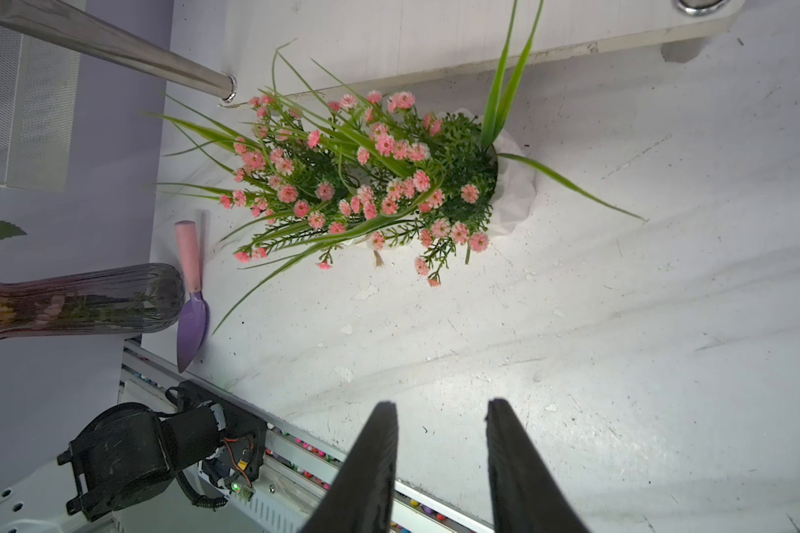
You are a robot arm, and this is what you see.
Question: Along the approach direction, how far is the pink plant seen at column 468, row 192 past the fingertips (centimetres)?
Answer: 11.5 cm

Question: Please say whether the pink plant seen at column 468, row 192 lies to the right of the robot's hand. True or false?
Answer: True

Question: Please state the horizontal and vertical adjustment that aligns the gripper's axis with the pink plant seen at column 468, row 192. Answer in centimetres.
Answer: 1.6 cm right, 2.1 cm up

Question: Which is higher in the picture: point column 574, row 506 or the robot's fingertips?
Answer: The robot's fingertips

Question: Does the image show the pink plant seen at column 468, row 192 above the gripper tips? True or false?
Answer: True

